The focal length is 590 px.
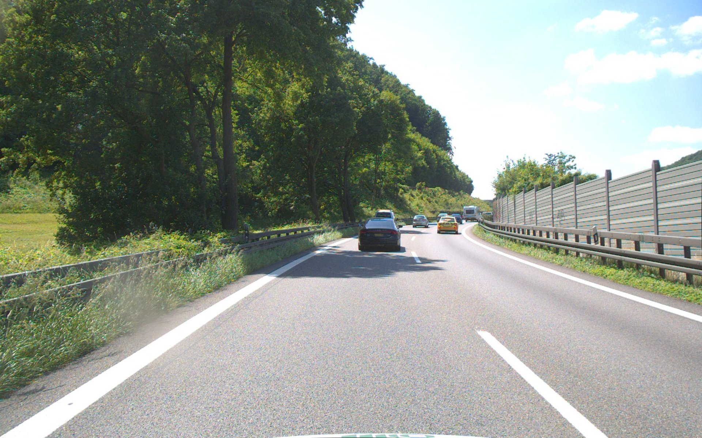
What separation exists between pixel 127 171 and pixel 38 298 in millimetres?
19150

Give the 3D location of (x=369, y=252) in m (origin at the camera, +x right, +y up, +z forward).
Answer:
(0.54, -1.46, 24.38)

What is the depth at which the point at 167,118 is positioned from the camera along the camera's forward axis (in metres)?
24.3

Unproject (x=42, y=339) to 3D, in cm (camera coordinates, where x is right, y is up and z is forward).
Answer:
(-303, -114, 570)

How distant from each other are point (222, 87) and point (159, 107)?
116 inches

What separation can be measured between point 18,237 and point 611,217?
3342 cm

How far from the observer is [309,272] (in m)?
15.6

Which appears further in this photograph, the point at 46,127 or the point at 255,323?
the point at 46,127

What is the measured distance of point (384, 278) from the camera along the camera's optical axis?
1450 cm

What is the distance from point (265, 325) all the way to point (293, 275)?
690 centimetres

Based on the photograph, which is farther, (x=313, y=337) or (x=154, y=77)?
(x=154, y=77)

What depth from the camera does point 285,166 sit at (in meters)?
48.6

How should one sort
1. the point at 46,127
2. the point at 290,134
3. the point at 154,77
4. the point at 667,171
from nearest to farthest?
the point at 667,171 < the point at 46,127 < the point at 154,77 < the point at 290,134

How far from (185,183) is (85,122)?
3872 mm

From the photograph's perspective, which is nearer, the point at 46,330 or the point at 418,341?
the point at 46,330

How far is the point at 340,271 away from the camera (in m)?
16.3

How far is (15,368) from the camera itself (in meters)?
5.16

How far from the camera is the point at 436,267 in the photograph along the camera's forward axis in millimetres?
18038

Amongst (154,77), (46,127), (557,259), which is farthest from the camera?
(154,77)

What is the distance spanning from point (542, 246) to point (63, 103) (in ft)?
65.4

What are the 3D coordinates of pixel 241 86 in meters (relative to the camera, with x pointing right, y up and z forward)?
(-5.96, 6.38, 30.62)

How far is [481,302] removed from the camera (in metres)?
10.8

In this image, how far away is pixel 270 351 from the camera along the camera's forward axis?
6617 millimetres
